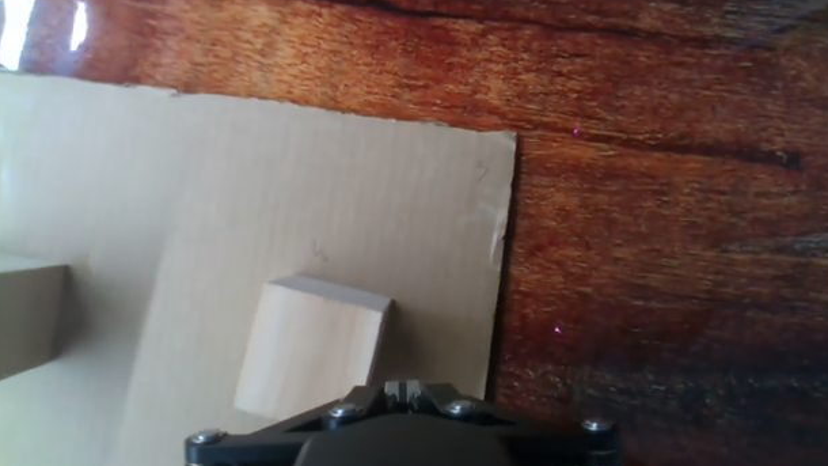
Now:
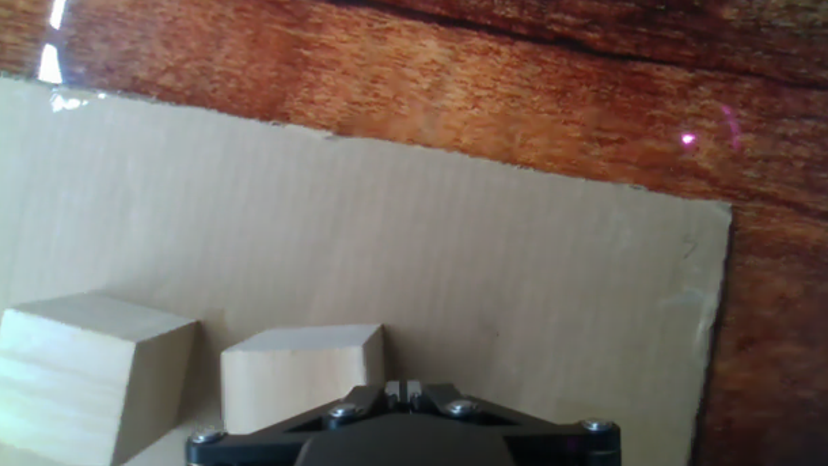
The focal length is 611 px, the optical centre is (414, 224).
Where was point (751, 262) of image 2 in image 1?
[537, 181]
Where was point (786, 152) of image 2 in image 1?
[562, 86]
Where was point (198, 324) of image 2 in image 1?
[67, 268]
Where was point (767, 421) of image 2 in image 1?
[556, 314]
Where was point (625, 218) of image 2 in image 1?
[430, 151]
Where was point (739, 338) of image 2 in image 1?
[528, 246]
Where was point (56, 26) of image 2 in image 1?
out of view
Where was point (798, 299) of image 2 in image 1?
[576, 210]
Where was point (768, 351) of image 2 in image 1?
[554, 255]
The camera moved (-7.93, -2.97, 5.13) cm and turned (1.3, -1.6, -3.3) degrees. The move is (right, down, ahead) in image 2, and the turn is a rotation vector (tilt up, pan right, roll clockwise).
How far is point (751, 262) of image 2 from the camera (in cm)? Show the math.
Match in image 1: (537, 181)
Lens distortion: small
Corrected for the turn = (537, 181) rotated by (-1.3, 1.6, 3.3) degrees = (557, 202)
Disparity in x = 557 - 751 = -194 px
Pixels from centre = 557 - 414 = 143 px
Depth = (focal length * move right - pixels from centre * move ahead) / disparity = (611 * (-7.93) - 143 * 5.13) / (-194) = (-4845.23 - 733.59) / (-194) = -5578.82 / (-194) = 28.8 cm
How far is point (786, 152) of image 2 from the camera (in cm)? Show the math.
Match in image 1: (562, 86)
Lens distortion: small
Corrected for the turn = (562, 86) rotated by (-1.3, 1.6, 3.3) degrees = (587, 109)
Disparity in x = 587 - 786 = -199 px
Pixels from centre = 587 - 414 = 173 px
Depth = (focal length * move right - pixels from centre * move ahead) / disparity = (611 * (-7.93) - 173 * 5.13) / (-199) = (-4845.23 - 887.49) / (-199) = -5732.72 / (-199) = 28.8 cm
